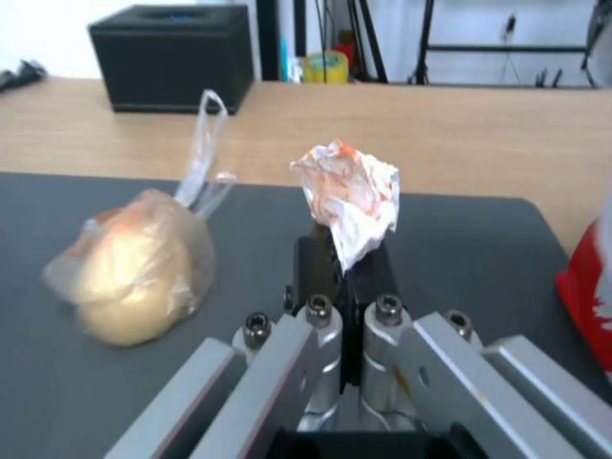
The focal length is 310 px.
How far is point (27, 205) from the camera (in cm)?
30.9
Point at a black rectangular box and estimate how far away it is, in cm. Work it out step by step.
Pixel: (173, 57)
Edge pixels: (97, 61), (251, 59)
Size in pixels = √((251 − 97)² + (61 − 59)²) = 154 px
Physical size ≈ 22.1 cm
Depth = focal length × physical size / size in pixels = 310 × 22.1 / 154 = 44.5 cm
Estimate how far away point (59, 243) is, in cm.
27.3
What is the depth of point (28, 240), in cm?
27.6
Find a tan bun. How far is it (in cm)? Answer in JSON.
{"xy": [134, 273], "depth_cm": 19.5}
